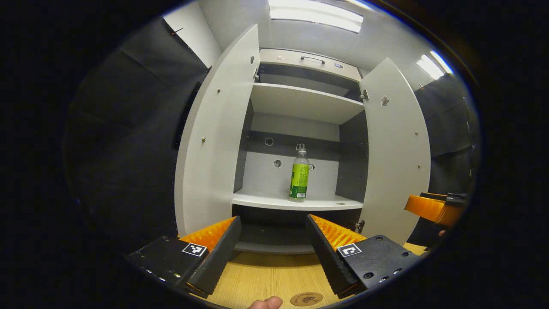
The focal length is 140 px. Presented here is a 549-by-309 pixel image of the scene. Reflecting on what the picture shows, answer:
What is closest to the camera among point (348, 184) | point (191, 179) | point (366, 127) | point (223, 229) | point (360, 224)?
point (223, 229)

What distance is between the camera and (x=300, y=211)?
0.65m

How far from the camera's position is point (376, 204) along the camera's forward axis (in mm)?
352

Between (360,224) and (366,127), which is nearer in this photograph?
(360,224)

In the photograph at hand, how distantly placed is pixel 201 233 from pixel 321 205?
1.336 feet

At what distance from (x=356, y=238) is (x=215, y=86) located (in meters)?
0.26

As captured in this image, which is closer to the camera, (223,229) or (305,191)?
(223,229)

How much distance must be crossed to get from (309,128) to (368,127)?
0.32 m

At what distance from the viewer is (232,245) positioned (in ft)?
0.35

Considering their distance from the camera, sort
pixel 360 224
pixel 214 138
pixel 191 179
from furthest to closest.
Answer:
1. pixel 360 224
2. pixel 214 138
3. pixel 191 179

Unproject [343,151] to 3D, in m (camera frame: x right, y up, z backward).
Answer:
(0.346, 0.032, -0.669)

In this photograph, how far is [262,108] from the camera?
633 mm

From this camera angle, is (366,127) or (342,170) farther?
(342,170)

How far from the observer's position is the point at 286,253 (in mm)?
369

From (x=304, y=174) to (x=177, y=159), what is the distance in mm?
403

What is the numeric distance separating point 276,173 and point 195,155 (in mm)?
549

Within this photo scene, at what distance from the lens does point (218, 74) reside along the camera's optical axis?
152 mm

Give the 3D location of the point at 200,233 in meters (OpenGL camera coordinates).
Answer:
(-0.072, -0.080, -0.095)

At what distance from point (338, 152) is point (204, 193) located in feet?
2.29

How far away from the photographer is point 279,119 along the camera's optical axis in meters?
0.69

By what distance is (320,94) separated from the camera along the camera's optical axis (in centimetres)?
46.3

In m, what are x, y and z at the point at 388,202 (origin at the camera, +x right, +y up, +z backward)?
(0.341, -0.159, -0.296)

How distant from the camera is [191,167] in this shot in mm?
139
